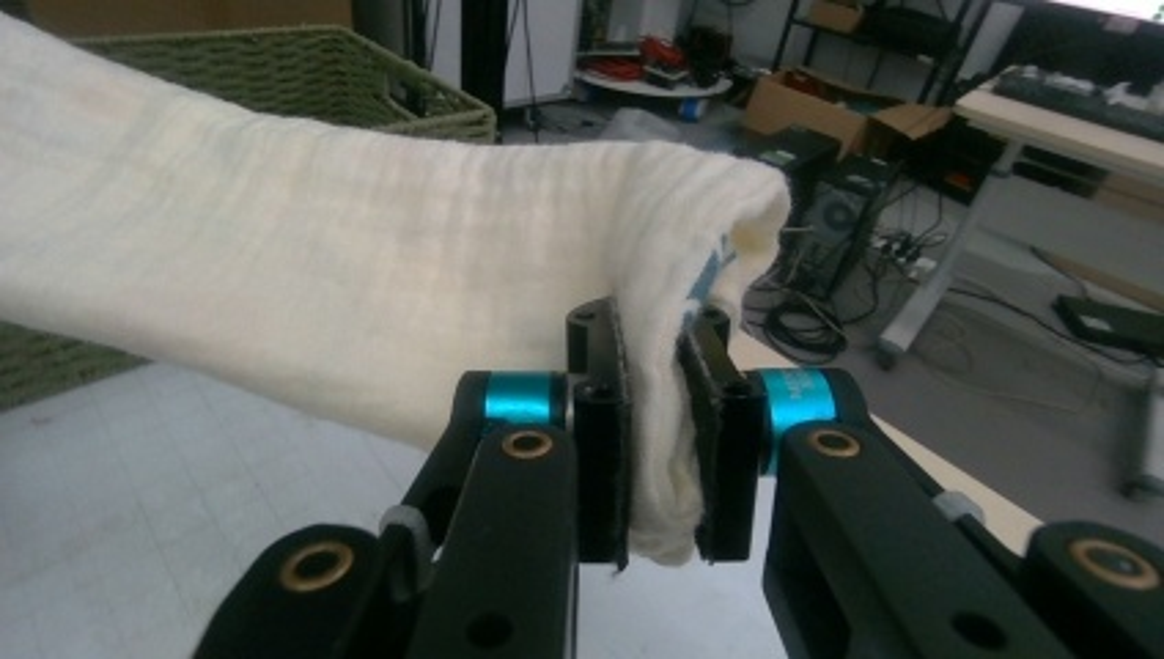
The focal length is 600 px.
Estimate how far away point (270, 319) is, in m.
0.134
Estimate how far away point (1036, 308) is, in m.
1.874
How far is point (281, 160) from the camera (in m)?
0.144
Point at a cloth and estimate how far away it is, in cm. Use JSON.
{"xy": [325, 262], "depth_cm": 13.4}
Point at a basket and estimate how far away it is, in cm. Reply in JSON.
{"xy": [292, 72], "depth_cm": 57.4}
